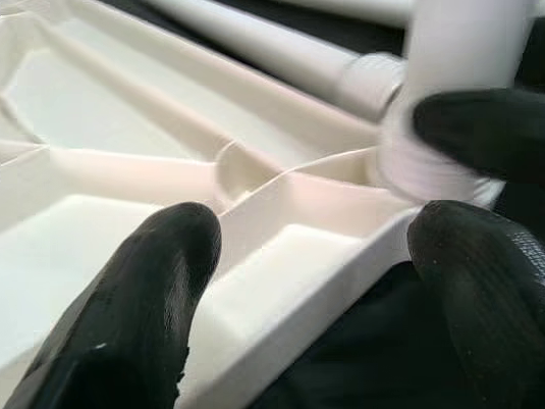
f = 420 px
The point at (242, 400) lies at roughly 13 cm from the camera.
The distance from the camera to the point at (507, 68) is 12 cm.
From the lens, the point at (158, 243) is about 8 cm away.
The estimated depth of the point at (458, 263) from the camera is 8 cm.
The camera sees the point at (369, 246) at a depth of 14 cm.
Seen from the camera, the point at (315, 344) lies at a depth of 15 cm.
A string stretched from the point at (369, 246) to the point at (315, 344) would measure 4 cm.
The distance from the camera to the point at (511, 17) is 11 cm.
